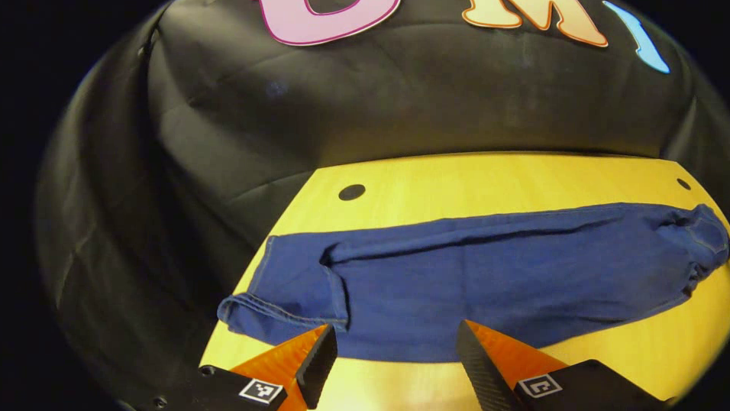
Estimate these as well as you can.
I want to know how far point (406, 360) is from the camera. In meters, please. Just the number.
0.196
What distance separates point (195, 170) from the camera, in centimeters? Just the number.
47.2
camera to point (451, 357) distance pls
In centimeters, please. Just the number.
18.4
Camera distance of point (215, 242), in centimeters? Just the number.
54.3
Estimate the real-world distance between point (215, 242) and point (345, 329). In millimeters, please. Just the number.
475
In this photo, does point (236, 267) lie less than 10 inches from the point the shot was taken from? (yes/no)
No.
